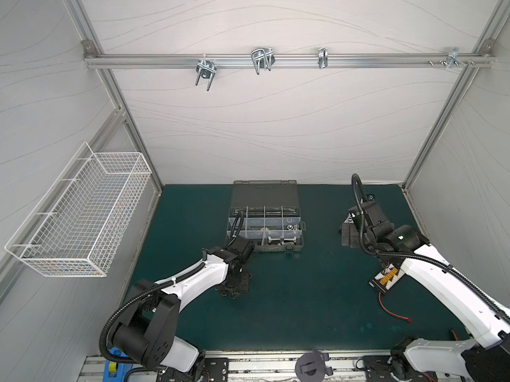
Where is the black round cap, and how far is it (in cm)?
(311, 368), 74.0 cm
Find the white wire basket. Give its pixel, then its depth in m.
(77, 230), 0.695 m
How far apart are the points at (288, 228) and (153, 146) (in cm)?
66.5
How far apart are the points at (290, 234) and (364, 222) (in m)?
0.481
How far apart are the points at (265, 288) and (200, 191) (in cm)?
59.4
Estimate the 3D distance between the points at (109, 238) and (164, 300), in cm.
28.1
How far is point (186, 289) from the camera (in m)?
0.500
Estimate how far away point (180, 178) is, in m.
1.245
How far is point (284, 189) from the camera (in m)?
1.251
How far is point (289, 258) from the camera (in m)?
1.023
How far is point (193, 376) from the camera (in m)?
0.658
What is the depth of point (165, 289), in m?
0.472
